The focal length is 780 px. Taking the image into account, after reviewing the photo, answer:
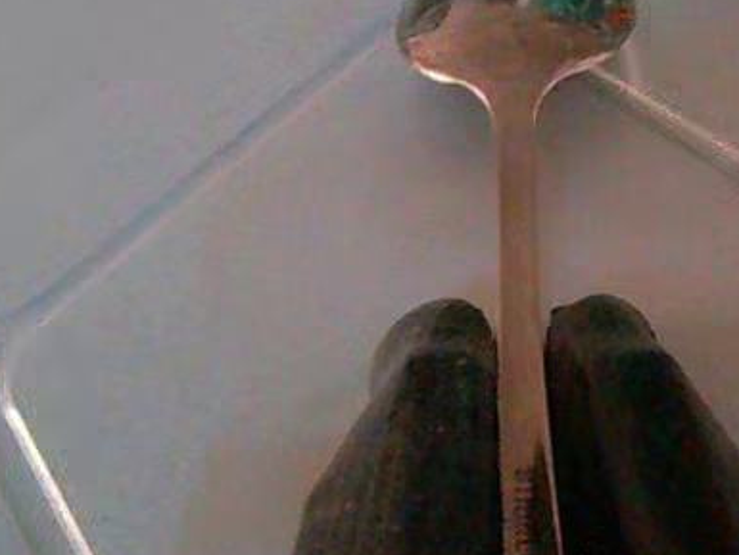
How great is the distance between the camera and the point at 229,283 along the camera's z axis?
11.6 centimetres

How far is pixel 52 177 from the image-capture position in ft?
0.450

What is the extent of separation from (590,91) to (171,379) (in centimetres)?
7.7

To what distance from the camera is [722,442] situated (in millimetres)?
66

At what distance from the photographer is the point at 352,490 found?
0.218 feet

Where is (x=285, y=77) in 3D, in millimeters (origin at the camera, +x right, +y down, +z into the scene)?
(-14, -35, 138)

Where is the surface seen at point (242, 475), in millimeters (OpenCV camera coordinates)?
(-15, 24, 99)

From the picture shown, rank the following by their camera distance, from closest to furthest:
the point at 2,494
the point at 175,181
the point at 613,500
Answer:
the point at 613,500, the point at 2,494, the point at 175,181

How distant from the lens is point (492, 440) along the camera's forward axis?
7.1 cm

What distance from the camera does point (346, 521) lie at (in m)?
0.064

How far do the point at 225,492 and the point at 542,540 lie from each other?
0.042 m

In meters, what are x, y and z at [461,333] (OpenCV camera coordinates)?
(0.011, 0.006, 0.089)

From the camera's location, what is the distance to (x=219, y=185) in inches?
5.00

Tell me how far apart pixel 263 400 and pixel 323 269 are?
0.021 meters

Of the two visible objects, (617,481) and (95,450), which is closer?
(617,481)

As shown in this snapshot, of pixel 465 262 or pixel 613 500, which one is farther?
pixel 465 262

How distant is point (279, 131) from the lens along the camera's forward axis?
0.131 m

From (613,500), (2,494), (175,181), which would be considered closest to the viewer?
(613,500)

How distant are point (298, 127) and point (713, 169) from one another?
6.6 centimetres

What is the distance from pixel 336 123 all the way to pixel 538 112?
0.108 feet

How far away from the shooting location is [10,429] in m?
0.111

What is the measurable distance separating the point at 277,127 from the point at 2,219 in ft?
0.153

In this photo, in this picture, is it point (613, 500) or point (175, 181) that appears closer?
point (613, 500)
